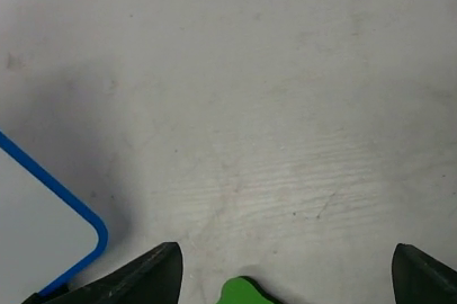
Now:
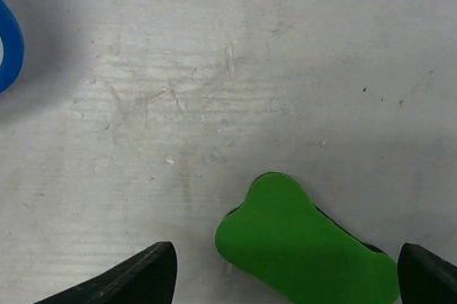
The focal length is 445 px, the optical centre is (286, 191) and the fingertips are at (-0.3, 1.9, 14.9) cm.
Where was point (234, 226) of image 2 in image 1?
out of view
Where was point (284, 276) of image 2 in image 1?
out of view
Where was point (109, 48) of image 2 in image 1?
[153, 219]
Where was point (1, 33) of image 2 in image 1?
[95, 226]
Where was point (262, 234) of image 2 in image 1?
out of view
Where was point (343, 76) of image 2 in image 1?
[280, 208]
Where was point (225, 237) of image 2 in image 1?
out of view
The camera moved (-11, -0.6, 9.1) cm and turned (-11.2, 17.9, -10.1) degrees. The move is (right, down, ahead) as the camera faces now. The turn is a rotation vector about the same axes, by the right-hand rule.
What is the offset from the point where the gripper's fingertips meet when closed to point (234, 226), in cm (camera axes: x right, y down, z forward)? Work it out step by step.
Same point in image 1: out of view, so can't triangulate
Estimated depth ≈ 16.0 cm
Right of the camera = (x − centre x) × depth / focal length = (234 − 286) × 16.0 / 445 = -1.9 cm
Down from the camera = (y − centre y) × depth / focal length = (226 − 191) × 16.0 / 445 = 1.3 cm
From the fingertips = (right, down, depth) − fingertips = (-1.9, 1.3, 16.0) − (-0.3, 1.9, 14.9) = (-1.6, -0.6, 1.1) cm
Would the fingertips close on that exact spot? maybe
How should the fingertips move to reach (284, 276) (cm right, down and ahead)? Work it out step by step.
Same point in image 1: out of view, so can't triangulate
Estimated depth ≈ 16.4 cm
Right of the camera = (x − centre x) × depth / focal length = (284 − 286) × 16.4 / 445 = -0.1 cm
Down from the camera = (y − centre y) × depth / focal length = (276 − 191) × 16.4 / 445 = 3.1 cm
From the fingertips = (right, down, depth) − fingertips = (-0.1, 3.1, 16.4) − (-0.3, 1.9, 14.9) = (0.2, 1.2, 1.5) cm
Would the fingertips close on that exact spot? no
